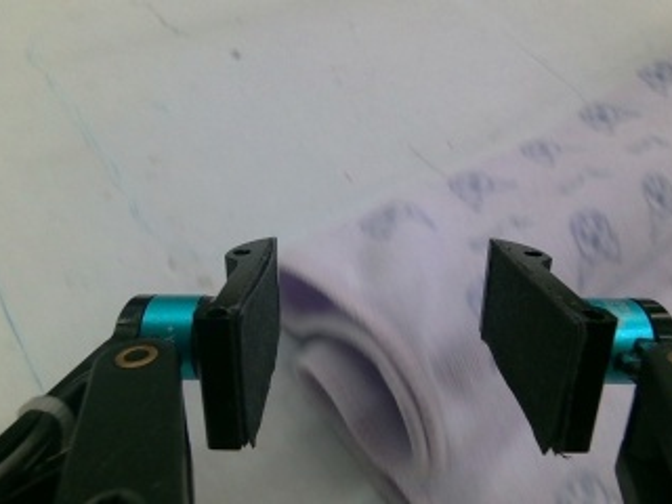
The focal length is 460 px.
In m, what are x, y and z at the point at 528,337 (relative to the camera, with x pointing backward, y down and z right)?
(-0.086, 0.016, 0.036)

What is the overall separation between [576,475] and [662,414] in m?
0.120

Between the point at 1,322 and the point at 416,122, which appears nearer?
the point at 1,322

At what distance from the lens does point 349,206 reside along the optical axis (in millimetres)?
205

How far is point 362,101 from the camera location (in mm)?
249

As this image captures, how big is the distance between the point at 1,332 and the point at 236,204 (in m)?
0.093

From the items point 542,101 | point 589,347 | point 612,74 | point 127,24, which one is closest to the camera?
point 589,347

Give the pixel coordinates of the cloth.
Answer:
(523,211)

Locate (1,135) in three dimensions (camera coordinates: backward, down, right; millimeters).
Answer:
(-190, -49, -140)

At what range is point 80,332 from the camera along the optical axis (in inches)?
6.00

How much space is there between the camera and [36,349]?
0.147 m

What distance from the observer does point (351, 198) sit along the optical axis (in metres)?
0.208

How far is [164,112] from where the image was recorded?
215 millimetres

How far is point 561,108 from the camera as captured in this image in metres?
0.284

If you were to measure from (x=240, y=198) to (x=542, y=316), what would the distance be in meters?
0.143

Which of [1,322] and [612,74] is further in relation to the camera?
[612,74]

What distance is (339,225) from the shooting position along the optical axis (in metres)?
0.198

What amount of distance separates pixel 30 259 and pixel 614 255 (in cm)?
23.7
